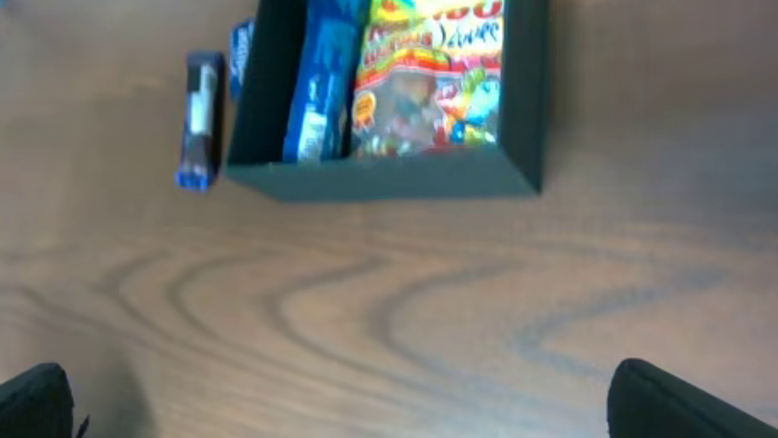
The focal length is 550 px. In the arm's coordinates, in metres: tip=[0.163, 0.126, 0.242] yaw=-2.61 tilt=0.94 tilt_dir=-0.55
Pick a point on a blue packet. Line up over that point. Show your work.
Blue packet: at (327, 60)
Going straight down, the gripper lands at: (592, 414)
Gap right in the image ≈ -0.142 m
Gap up in the image ≈ 0.250 m
Image right, in the arm's axes = (cos(yaw), sin(yaw)) = (cos(-2.61), sin(-2.61)) = (-0.862, -0.507)
Image up, in the arm's axes = (-sin(yaw), cos(yaw)) = (0.507, -0.862)
Move = gap right * image right + gap up * image up = -0.142 * (-0.862, -0.507) + 0.250 * (0.507, -0.862) = (0.249, -0.144) m
Target = tip + move = (0.163, 0.126) + (0.249, -0.144) = (0.412, -0.018) m
Length of the move = sqrt(0.249^2 + (-0.144)^2) = 0.288 m
Lined up before the move (within 0.02 m)? 0.288 >= 0.02, so no
